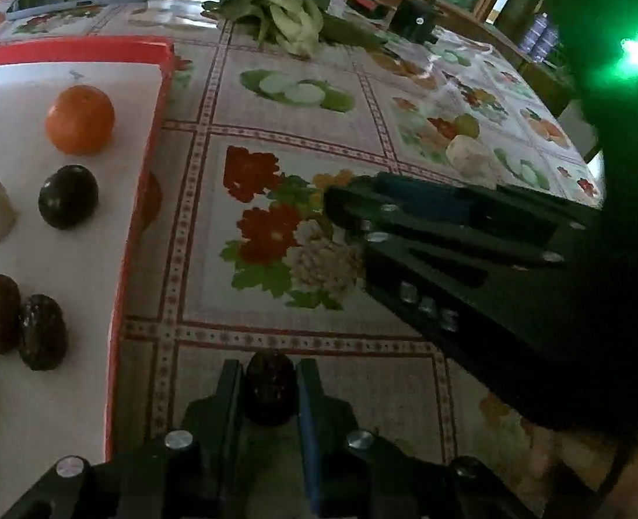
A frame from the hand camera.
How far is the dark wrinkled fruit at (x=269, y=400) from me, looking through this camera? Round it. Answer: The camera is 11 cm from the dark wrinkled fruit at (x=269, y=400).
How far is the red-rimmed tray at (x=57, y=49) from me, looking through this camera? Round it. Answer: The camera is 16 cm from the red-rimmed tray at (x=57, y=49).
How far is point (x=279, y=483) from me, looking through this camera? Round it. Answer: The camera is 11 cm from point (x=279, y=483).
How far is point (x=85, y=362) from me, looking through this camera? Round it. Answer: The camera is 10 cm from point (x=85, y=362).
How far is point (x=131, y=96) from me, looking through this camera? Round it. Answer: The camera is 18 cm from point (x=131, y=96).
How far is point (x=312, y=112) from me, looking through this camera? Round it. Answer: The camera is 23 cm from point (x=312, y=112).
